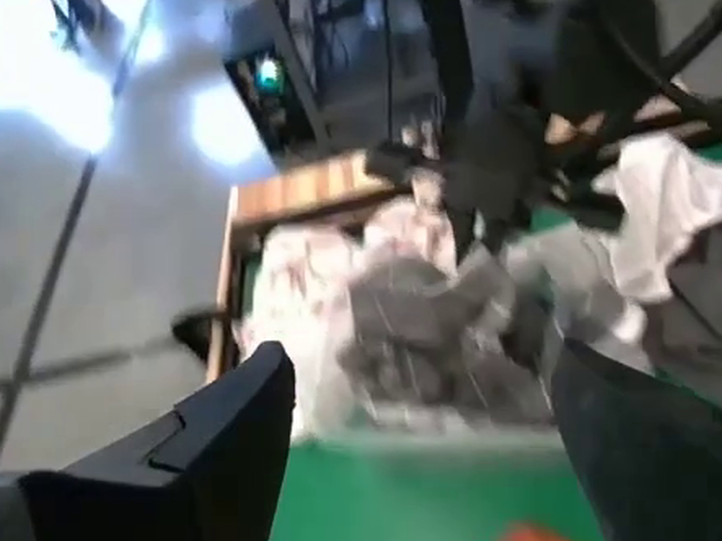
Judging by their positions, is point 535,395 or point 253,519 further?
point 535,395

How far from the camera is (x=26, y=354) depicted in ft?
6.918

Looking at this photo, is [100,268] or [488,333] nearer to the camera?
[488,333]

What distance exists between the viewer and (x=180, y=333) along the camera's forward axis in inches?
29.66

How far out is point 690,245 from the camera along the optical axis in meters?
0.577

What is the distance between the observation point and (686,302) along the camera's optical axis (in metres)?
0.541

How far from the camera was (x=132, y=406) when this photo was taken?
1806 mm

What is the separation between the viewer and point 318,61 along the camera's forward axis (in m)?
2.447

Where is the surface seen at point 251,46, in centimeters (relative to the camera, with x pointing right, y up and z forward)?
(-42.9, 88.1, 208.7)

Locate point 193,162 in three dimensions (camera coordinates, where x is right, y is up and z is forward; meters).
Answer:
(-0.814, 0.526, 2.581)

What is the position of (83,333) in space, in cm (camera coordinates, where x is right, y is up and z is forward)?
(-109.4, -24.8, 209.3)

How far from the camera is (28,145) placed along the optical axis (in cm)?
315.5

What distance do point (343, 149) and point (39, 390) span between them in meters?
1.499

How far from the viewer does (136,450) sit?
6.3 centimetres

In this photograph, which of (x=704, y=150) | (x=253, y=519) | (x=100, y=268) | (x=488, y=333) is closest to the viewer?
(x=253, y=519)

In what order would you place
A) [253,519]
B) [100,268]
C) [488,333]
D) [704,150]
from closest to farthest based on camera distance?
[253,519], [488,333], [704,150], [100,268]

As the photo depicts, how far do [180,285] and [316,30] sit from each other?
1.375 metres

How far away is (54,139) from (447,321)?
3.363m

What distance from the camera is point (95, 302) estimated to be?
7.155ft

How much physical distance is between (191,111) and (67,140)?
0.805 m

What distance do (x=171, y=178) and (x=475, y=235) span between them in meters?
2.418

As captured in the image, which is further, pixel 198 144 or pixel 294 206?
pixel 198 144

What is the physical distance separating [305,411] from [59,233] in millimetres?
2435
